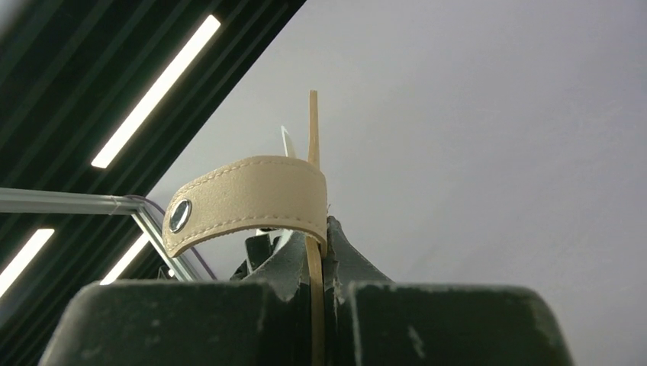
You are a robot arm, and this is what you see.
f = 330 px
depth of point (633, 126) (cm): 54
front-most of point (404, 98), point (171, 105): point (404, 98)
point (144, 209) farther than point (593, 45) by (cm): 25
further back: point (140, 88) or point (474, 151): point (140, 88)
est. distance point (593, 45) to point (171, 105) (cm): 226
